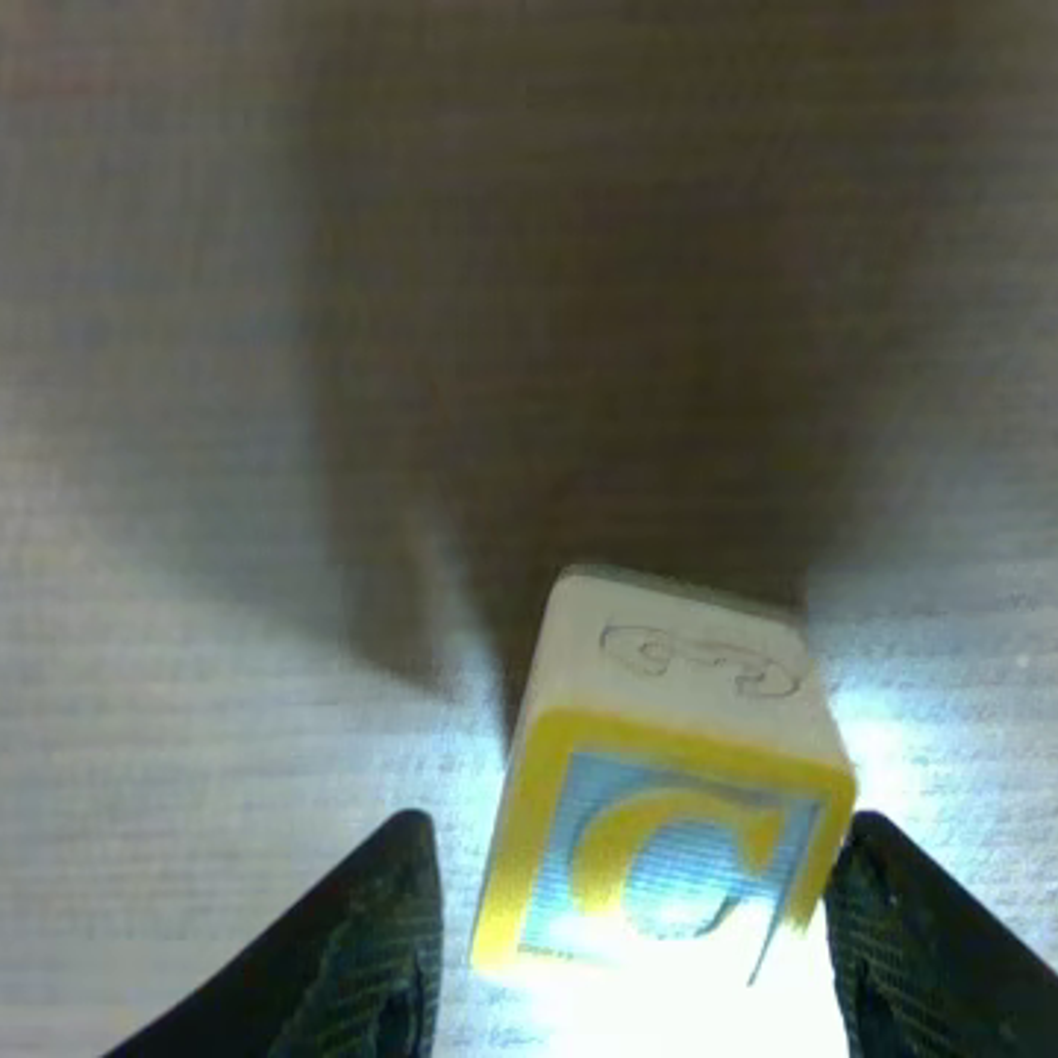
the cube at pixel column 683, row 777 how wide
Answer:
about 3.0 centimetres
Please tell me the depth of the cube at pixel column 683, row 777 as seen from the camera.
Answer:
about 8.4 centimetres
